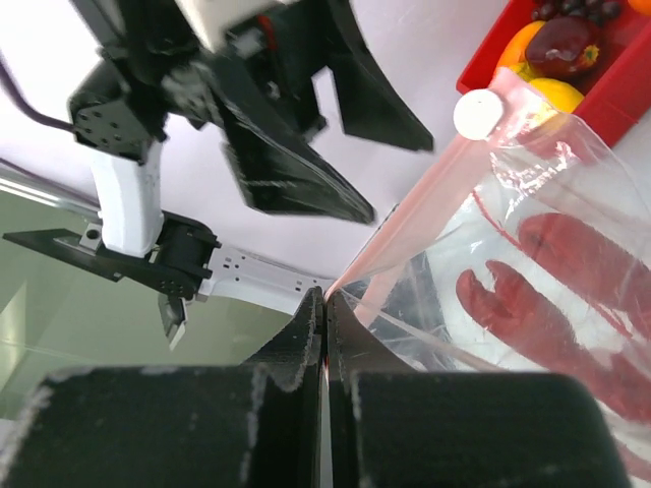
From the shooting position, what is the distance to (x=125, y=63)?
291mm

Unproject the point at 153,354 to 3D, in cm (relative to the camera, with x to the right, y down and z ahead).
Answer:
(-71.7, 47.8, 165.6)

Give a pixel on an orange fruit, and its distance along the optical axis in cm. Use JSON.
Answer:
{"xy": [519, 46], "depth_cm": 55.6}

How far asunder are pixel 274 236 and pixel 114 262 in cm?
46.0

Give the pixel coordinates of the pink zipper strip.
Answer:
(407, 219)

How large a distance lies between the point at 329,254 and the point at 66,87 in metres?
0.606

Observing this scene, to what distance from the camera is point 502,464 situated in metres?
0.029

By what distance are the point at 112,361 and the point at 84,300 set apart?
12.84 inches

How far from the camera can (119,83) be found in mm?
302

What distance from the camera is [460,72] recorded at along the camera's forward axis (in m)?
0.679

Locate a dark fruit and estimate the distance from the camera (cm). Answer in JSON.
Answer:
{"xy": [565, 41], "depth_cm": 45.9}

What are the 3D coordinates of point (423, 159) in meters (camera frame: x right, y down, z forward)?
(0.196, -0.161, 0.788)

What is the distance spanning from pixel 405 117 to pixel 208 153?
58.2cm

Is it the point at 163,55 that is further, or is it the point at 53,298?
the point at 53,298

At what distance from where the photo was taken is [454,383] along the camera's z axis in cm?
3.4

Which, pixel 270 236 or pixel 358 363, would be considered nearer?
pixel 358 363

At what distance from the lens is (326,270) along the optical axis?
0.992 metres

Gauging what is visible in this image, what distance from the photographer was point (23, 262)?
1.363m

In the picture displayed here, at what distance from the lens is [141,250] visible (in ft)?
1.568

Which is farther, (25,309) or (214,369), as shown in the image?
(25,309)
